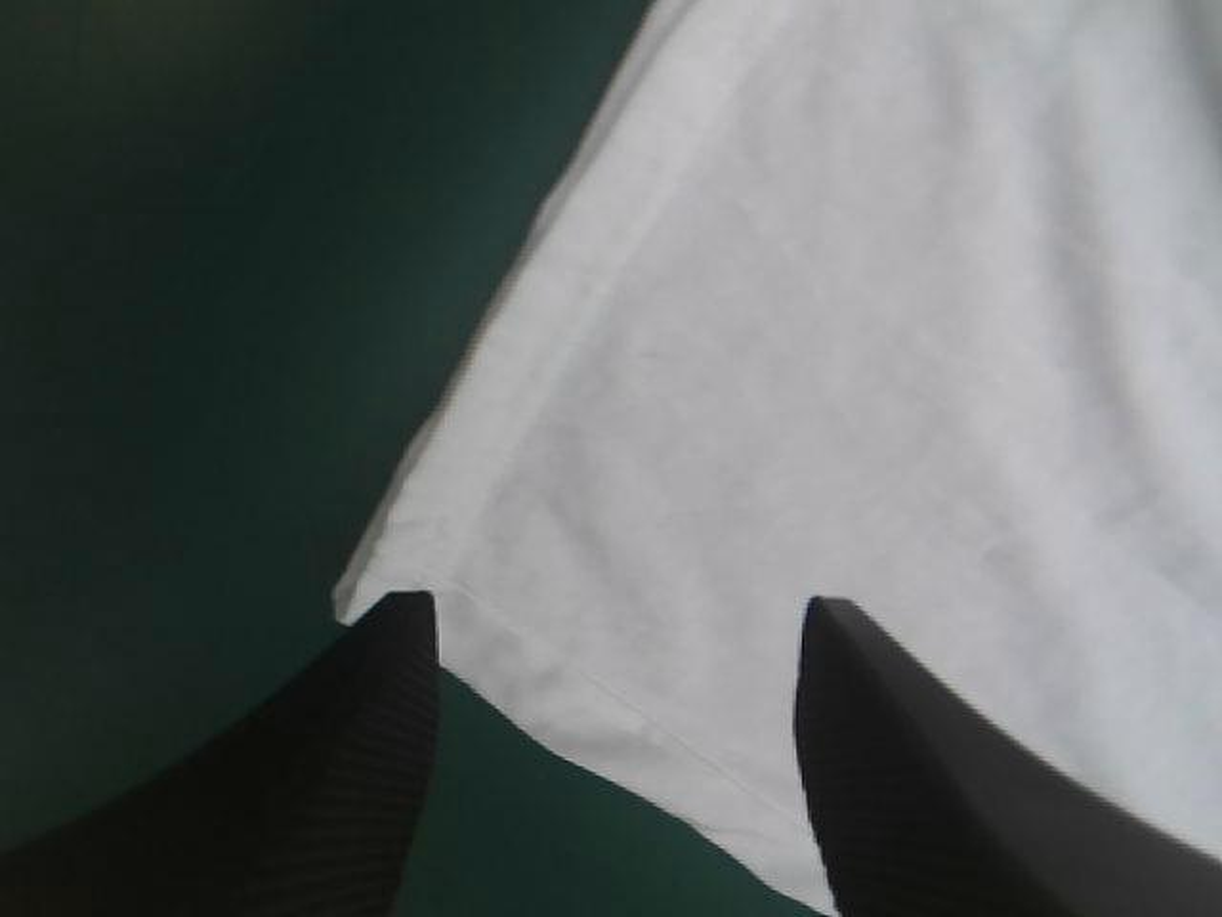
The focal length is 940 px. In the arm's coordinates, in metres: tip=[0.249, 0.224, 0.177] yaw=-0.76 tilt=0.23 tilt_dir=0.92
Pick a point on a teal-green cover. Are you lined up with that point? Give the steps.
Teal-green cover: pixel (191, 289)
Spot straight below the gripper: (624, 499)
Error right in the picture ≈ -0.098 m
Error up in the picture ≈ 0.045 m
Picture right, in the arm's axes = (cos(yaw), sin(yaw)) = (cos(-0.76), sin(-0.76)) = (0.725, -0.689)
Picture up, in the arm's axes = (-sin(yaw), cos(yaw)) = (0.689, 0.725)
Move = error right × picture right + error up × picture up = -0.098 × (0.725, -0.689) + 0.045 × (0.689, 0.725) = (-0.040, 0.100) m
Goal = tip + move = (0.249, 0.224) + (-0.040, 0.100) = (0.209, 0.324) m
Distance to move = √((-0.040)² + 0.100²) = 0.108 m
Lined up (within 0.02 m)? 0.108 ≥ 0.02, so no
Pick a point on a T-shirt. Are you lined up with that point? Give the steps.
T-shirt: pixel (860, 342)
Spot straight below the gripper: (624, 499)
Error right in the picture ≈ 0.050 m
Error up in the picture ≈ 0.037 m
Picture right, in the arm's axes = (cos(yaw), sin(yaw)) = (cos(-0.76), sin(-0.76)) = (0.725, -0.689)
Picture up, in the arm's axes = (-sin(yaw), cos(yaw)) = (0.689, 0.725)
Move = error right × picture right + error up × picture up = 0.050 × (0.725, -0.689) + 0.037 × (0.689, 0.725) = (0.062, -0.008) m
Goal = tip + move = (0.249, 0.224) + (0.062, -0.008) = (0.311, 0.216) m
Distance to move = √(0.062² + (-0.008)²) = 0.063 m
Lined up (within 0.02 m)? 0.063 ≥ 0.02, so no
